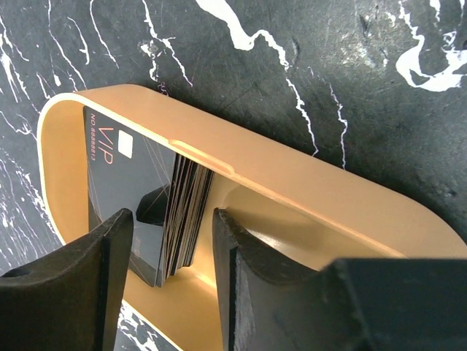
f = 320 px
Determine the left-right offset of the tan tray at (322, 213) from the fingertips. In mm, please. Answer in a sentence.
The horizontal offset in the image from the tool tip to the tan tray at (322, 213) is 43 mm right.
